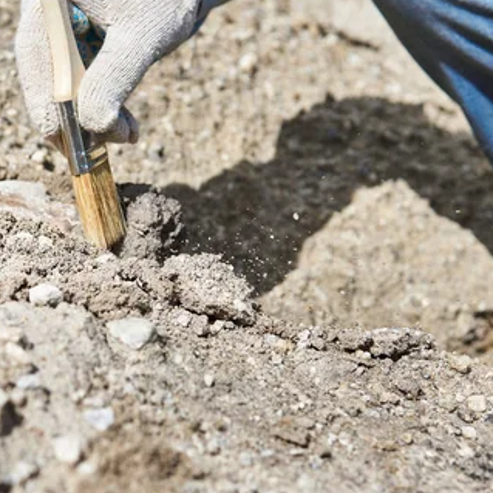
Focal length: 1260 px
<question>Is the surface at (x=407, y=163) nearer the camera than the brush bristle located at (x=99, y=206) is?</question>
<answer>Nope</answer>
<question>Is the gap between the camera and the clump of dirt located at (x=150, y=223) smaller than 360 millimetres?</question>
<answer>Nope</answer>
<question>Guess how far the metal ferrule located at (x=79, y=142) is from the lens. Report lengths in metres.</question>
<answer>About 0.723 metres from the camera.</answer>
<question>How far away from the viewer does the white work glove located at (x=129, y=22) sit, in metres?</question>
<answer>0.751 metres from the camera.</answer>
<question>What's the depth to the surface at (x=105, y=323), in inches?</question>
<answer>The depth is 26.3 inches.</answer>
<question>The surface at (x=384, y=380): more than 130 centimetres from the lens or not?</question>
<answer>Nope</answer>
